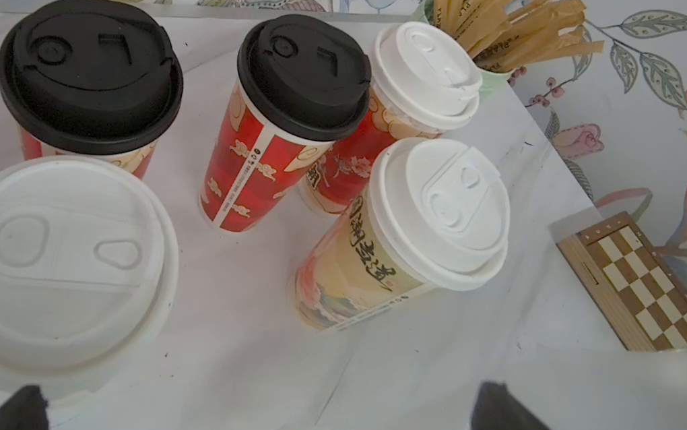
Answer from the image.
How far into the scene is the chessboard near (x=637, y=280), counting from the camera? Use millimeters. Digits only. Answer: 600
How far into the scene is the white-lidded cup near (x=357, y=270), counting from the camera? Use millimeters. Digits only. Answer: 297
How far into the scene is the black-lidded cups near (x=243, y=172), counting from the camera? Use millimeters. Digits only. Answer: 306
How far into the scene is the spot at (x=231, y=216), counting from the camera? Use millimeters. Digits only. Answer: 358
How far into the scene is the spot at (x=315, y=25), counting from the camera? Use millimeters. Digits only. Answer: 279
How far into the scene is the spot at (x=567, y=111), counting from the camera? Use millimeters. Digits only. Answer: 761
